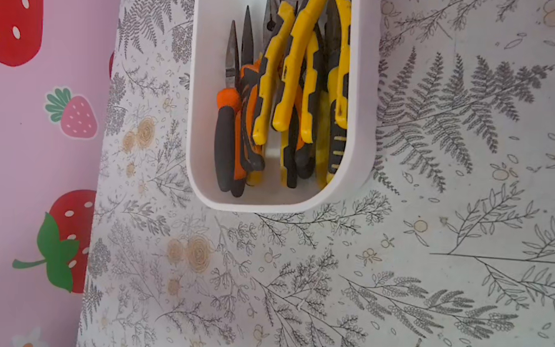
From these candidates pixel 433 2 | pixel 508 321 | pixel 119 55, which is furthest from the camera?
pixel 119 55

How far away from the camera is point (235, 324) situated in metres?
0.390

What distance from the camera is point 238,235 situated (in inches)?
15.70

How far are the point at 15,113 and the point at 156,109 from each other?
234mm

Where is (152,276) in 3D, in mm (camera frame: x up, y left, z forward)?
(-119, 157, 468)

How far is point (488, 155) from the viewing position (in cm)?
29.1

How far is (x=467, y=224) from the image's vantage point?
11.54 inches

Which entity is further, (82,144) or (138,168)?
(82,144)

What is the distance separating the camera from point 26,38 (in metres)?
0.534

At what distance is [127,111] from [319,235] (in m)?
0.332

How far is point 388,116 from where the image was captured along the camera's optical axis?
0.330 m

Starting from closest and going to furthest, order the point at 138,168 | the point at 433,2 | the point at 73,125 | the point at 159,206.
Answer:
1. the point at 433,2
2. the point at 159,206
3. the point at 138,168
4. the point at 73,125

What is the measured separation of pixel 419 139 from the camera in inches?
12.40

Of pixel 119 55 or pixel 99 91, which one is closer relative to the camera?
pixel 119 55

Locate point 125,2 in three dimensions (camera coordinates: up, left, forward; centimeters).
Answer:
(23.3, 22.5, 55.7)

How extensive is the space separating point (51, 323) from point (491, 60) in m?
0.659

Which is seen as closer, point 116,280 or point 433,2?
point 433,2

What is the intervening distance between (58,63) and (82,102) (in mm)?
65

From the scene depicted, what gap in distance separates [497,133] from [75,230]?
0.585 metres

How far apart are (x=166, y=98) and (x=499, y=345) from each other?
1.288ft

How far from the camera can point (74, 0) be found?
0.586 meters

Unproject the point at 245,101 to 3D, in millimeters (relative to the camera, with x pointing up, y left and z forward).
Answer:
(58, 31, 349)

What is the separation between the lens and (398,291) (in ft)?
1.021
